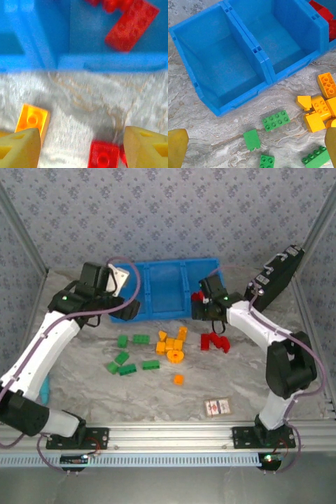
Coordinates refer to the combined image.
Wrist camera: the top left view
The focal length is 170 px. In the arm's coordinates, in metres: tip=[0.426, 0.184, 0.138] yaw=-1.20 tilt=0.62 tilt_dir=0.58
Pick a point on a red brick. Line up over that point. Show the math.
Red brick: pixel (103, 158)
Going straight down, the gripper lands at: (96, 115)
Error right in the image ≈ 0.007 m
Error up in the image ≈ -0.043 m
Image right, in the arm's axes = (cos(yaw), sin(yaw)) = (cos(-1.20), sin(-1.20)) = (0.362, -0.932)
Image up, in the arm's axes = (-sin(yaw), cos(yaw)) = (0.932, 0.362)
Move = error right · image right + error up · image up = 0.007 · (0.362, -0.932) + (-0.043) · (0.932, 0.362) = (-0.038, -0.022) m
Target = tip + move = (0.426, 0.184) + (-0.038, -0.022) = (0.388, 0.162) m
Distance to move = √((-0.038)² + (-0.022)²) = 0.044 m
Lined up already (within 0.02 m)? 0.044 ≥ 0.02, so no
